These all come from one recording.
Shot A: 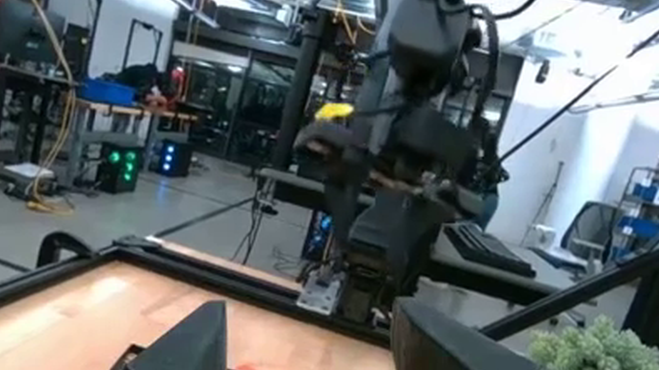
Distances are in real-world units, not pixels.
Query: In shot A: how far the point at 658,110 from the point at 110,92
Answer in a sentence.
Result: A straight line from the point at 658,110 to the point at 110,92 would be 15 ft long.
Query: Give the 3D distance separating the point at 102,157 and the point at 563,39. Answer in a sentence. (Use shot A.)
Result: The 3D distance between the point at 102,157 and the point at 563,39 comes to 13 ft.
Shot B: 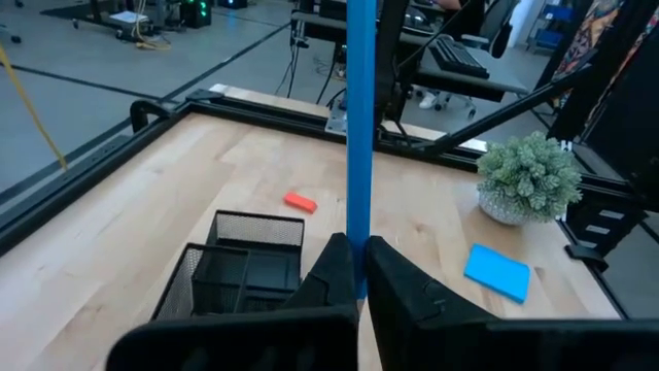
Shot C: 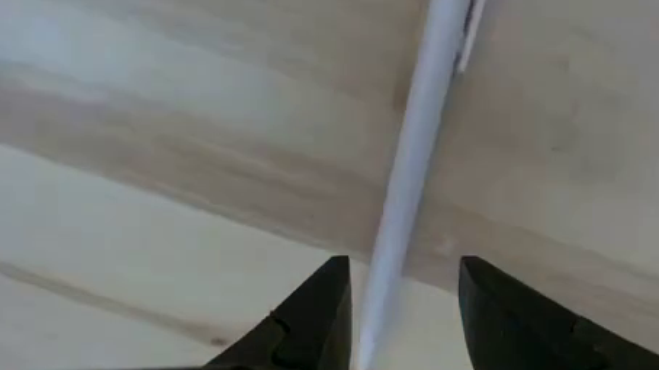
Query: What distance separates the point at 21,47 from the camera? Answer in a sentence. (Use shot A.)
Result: The point at 21,47 has a depth from the camera of 12 ft.
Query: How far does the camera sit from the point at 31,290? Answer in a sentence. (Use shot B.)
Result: The camera is separated from the point at 31,290 by 1 ft.
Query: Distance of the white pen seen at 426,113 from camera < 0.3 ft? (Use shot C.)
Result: no
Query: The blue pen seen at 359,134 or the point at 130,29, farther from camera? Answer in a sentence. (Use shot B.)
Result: Measured from the camera, the farther of the blue pen seen at 359,134 and the point at 130,29 is the point at 130,29.
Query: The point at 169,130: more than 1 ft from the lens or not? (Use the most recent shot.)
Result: no
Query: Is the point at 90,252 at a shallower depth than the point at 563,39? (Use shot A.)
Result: yes
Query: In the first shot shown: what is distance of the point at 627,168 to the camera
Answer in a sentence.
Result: From the lens, the point at 627,168 is about 15 ft away.
